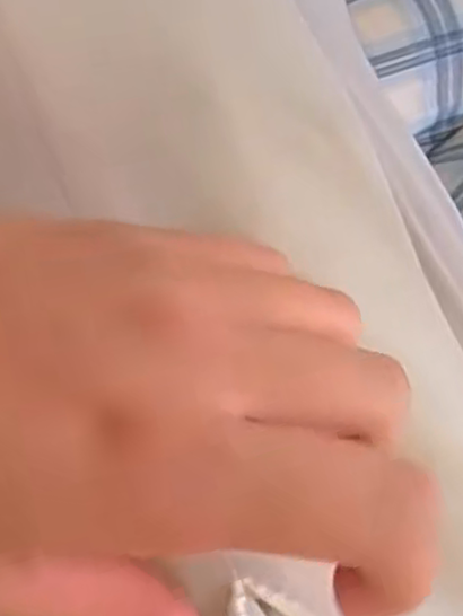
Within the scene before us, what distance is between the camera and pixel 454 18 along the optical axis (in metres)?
0.385

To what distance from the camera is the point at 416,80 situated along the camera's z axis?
38.4 centimetres

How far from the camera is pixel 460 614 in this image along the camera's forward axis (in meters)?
0.186

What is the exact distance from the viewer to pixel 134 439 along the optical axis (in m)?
0.123

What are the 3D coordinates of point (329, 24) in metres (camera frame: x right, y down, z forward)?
(0.031, -0.090, 0.239)

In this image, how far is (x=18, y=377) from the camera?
0.125 m

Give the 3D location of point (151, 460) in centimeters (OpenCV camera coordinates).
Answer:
(-1.2, 2.3, 12.3)

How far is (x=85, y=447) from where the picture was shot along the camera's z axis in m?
0.121

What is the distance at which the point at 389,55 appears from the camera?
379mm

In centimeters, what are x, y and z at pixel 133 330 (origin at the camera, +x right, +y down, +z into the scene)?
(-1.6, 0.3, 13.2)

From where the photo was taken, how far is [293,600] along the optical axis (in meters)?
0.175

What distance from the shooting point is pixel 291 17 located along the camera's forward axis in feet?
0.738
